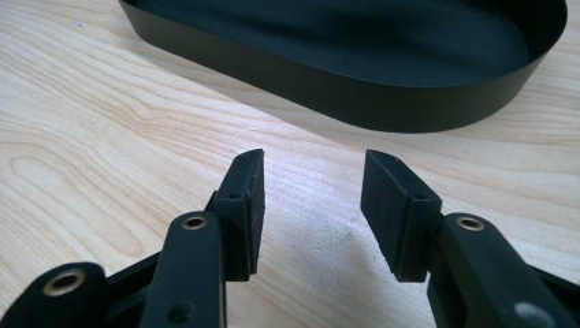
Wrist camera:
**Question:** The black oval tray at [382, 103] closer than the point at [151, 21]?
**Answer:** yes

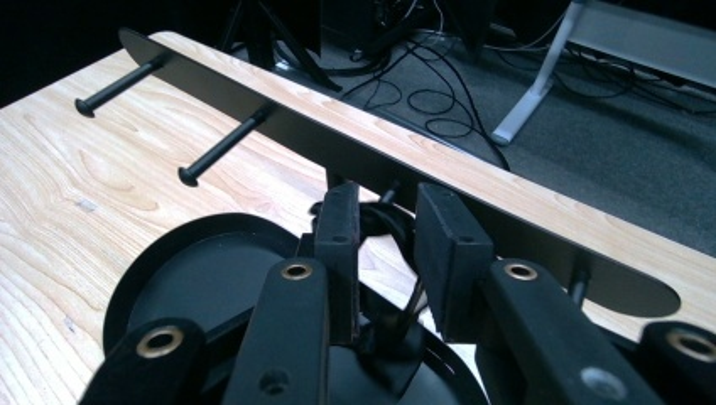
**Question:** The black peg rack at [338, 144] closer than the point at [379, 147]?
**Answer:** yes

